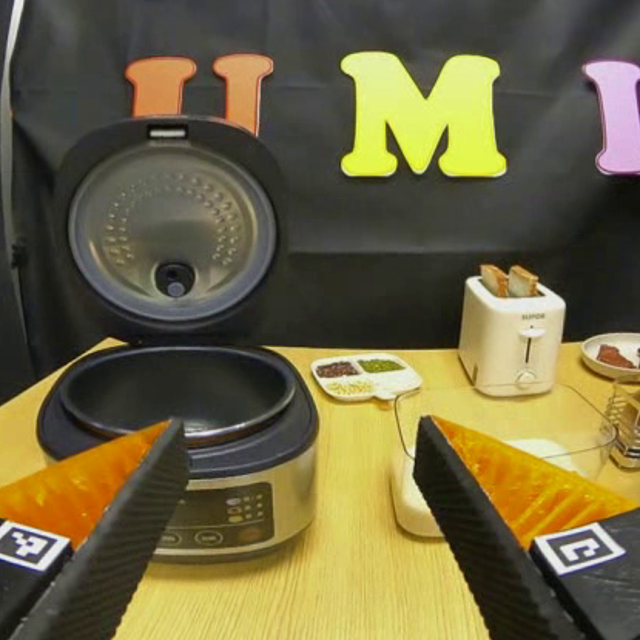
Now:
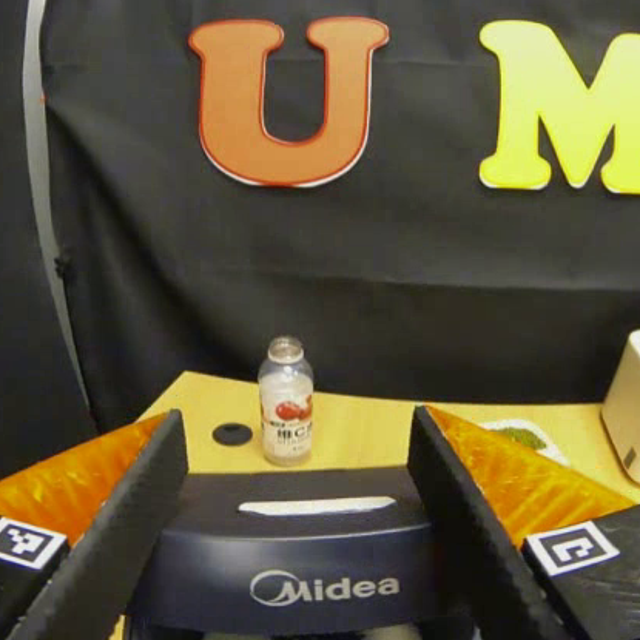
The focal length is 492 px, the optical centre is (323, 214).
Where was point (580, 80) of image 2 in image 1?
[419, 94]
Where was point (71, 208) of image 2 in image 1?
[28, 205]
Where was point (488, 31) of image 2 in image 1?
[347, 61]
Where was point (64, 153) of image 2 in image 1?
[25, 160]
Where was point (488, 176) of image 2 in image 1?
[348, 168]
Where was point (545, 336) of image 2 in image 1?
[407, 295]
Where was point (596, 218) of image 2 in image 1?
[440, 196]
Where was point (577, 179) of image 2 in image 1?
[419, 167]
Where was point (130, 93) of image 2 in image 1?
[78, 112]
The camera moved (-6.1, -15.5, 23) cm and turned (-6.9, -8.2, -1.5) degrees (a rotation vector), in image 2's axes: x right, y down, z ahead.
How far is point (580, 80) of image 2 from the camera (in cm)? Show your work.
Match in image 1: (419, 94)
Lens distortion: too large to triangulate
Depth ≈ 69.1 cm
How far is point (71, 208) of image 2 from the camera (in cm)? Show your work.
Match in image 1: (28, 205)
Lens distortion: too large to triangulate
Depth ≈ 82.6 cm
